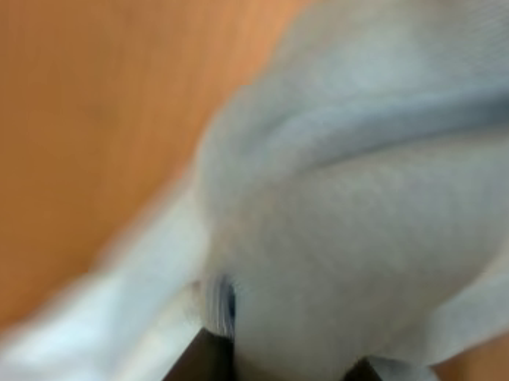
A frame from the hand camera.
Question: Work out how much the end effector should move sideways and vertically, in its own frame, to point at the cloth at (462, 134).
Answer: 0.050 meters to the right / 0.025 meters up

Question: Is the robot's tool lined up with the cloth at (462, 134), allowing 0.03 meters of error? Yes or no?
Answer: no

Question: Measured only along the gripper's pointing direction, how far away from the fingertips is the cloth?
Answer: 0.044 meters

